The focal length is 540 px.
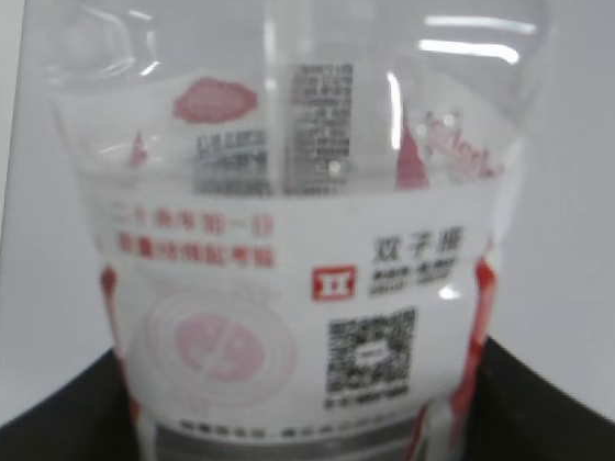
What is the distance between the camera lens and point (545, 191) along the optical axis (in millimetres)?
325

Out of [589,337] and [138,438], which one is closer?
[138,438]

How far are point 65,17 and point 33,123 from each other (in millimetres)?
72

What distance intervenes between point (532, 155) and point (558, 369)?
126mm

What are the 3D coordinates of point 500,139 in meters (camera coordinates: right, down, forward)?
(0.119, -0.056, 0.333)

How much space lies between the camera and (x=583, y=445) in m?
0.067

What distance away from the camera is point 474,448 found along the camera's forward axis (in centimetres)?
8.6

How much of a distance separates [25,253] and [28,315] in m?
0.039

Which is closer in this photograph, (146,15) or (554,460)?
(554,460)

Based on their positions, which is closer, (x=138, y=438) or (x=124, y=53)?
(x=138, y=438)

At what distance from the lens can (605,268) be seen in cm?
31.7

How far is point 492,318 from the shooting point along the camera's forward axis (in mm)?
318

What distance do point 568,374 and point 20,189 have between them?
35.0 centimetres

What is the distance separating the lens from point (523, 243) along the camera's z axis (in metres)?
0.322

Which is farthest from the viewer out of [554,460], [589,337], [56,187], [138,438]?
[56,187]

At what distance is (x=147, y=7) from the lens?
335 millimetres

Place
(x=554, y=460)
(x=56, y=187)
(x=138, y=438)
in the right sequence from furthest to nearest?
(x=56, y=187) → (x=138, y=438) → (x=554, y=460)

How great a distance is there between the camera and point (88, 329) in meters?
0.330

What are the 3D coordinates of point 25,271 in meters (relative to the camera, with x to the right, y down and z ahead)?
(-0.174, 0.025, 0.337)

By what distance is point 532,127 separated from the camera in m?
0.329

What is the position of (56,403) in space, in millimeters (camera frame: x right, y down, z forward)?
(-36, 25, 79)

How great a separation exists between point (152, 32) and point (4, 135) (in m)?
0.114

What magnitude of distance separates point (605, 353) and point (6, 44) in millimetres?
407
